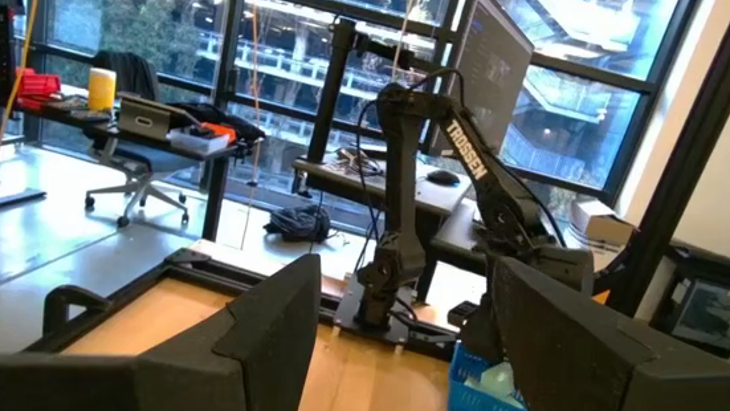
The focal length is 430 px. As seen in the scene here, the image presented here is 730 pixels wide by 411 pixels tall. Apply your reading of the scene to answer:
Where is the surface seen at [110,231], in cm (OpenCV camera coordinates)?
(-160.5, 16.3, 270.3)

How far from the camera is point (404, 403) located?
589 mm

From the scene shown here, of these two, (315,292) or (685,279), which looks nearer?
(315,292)

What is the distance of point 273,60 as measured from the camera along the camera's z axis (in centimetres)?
346.7

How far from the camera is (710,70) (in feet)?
1.856

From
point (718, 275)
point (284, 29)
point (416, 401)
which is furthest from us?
point (284, 29)

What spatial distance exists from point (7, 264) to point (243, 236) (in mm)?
1255

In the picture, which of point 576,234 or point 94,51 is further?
point 94,51

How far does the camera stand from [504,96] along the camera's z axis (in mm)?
1253

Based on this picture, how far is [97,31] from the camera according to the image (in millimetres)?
3577

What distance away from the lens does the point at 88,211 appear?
9.461 ft

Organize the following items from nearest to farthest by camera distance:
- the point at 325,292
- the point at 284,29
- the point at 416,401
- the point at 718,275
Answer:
the point at 416,401 → the point at 325,292 → the point at 718,275 → the point at 284,29

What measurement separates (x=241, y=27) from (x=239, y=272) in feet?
10.418

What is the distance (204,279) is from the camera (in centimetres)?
73.8

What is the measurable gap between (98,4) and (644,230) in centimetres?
427.0

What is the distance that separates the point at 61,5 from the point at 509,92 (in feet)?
13.050

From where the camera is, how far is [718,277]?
2843 mm

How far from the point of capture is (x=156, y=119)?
6.203 ft

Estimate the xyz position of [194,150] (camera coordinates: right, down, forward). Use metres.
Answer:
(-0.760, -0.245, 1.907)

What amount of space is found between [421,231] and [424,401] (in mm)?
575

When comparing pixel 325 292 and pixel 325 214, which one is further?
pixel 325 214

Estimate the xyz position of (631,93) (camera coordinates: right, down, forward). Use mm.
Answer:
(1994, -839, 3155)

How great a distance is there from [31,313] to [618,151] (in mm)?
3772
